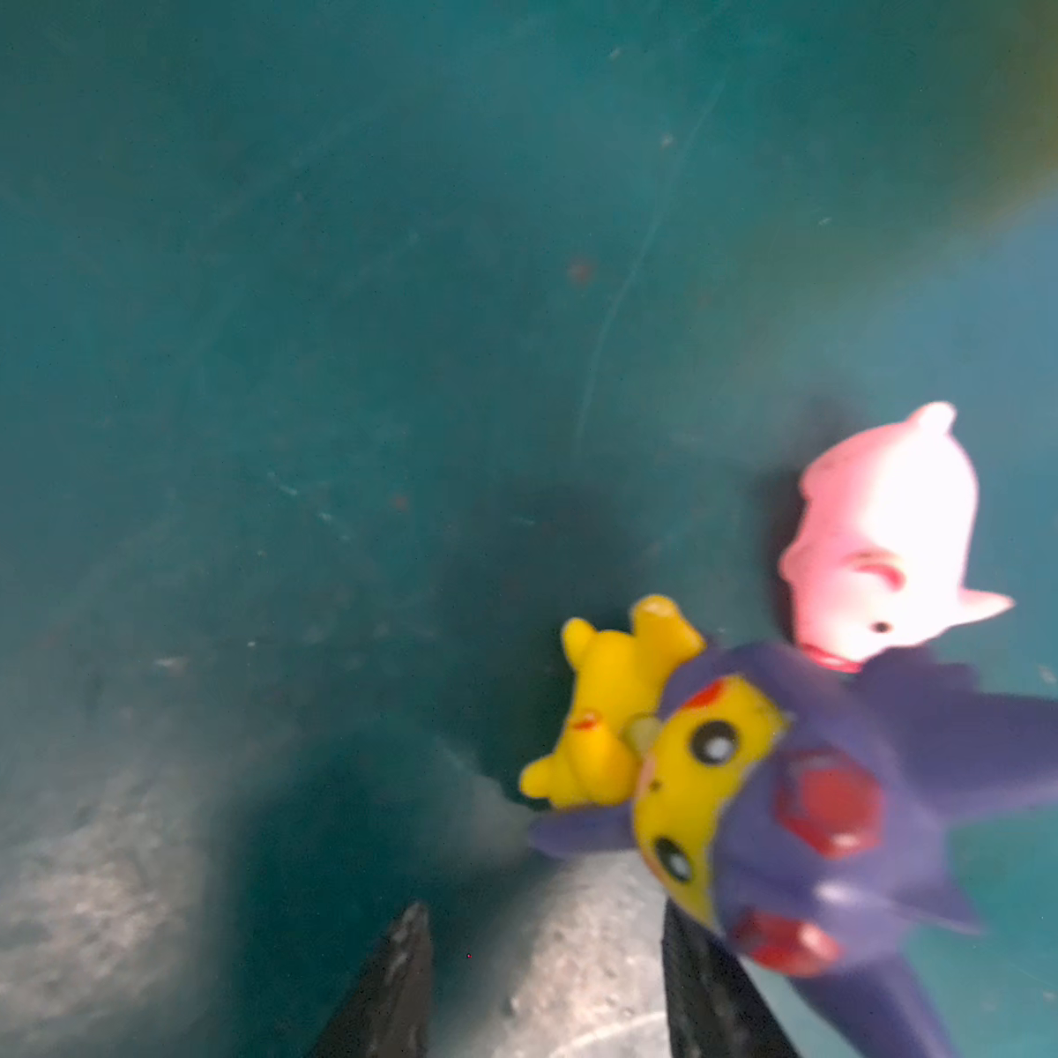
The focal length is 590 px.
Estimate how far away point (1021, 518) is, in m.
0.151
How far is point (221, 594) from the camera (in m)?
0.092
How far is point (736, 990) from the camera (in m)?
0.072
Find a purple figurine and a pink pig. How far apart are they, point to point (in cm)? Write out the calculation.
Purple figurine: pixel (812, 777), depth: about 6.1 cm
Pink pig: pixel (876, 556), depth: about 10.7 cm
Offset across the image: about 4.0 cm
Depth offset = 10.7 - 6.1 = 4.6 cm
Distance = sqrt(offset across the image^2 + depth offset^2) = sqrt(4.0^2 + 4.6^2) = 6.1 cm
